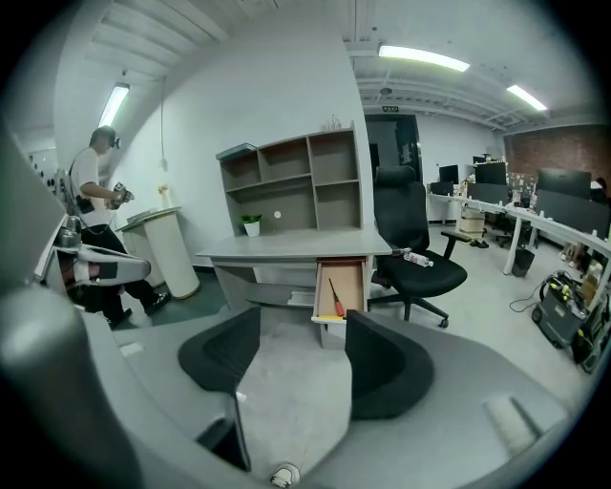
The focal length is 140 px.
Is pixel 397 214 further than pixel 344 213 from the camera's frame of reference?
Yes

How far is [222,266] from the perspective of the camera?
855 mm

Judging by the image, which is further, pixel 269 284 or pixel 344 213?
pixel 269 284

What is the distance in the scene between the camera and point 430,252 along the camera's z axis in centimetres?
91.7

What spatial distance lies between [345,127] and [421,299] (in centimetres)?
128.9

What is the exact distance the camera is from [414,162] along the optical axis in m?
2.61

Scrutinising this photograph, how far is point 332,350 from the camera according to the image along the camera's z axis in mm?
797

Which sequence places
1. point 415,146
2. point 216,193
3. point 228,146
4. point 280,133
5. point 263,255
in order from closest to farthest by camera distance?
point 263,255 → point 280,133 → point 228,146 → point 216,193 → point 415,146

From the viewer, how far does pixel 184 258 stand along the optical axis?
1.03 m

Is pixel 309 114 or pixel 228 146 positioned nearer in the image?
pixel 309 114

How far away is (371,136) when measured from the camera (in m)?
2.92

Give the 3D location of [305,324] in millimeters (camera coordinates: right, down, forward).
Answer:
(25, 658, 1029)

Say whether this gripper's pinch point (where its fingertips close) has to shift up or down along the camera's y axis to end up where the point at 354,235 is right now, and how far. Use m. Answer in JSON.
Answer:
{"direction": "up", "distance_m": 0.073}

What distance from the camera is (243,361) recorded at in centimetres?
6.8

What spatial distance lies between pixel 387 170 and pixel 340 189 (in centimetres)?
51.7

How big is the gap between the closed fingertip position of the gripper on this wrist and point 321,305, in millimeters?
515

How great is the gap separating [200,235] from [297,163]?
3.832ft

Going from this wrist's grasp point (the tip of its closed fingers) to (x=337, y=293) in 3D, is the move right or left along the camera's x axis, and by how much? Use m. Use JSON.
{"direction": "right", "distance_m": 0.152}

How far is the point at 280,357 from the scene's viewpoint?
0.78 metres

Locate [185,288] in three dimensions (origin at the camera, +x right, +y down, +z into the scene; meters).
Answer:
(-0.989, 0.419, 0.995)

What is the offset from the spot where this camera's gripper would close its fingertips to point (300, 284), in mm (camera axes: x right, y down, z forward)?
(-14, 310, 1038)

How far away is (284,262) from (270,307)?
0.83 meters

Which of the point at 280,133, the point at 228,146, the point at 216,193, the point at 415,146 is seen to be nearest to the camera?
the point at 280,133

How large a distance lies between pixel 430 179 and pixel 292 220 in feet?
11.58

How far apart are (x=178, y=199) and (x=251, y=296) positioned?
1267 mm

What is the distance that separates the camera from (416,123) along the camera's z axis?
7.118 feet

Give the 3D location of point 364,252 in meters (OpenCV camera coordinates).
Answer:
(0.225, 0.049, 0.507)
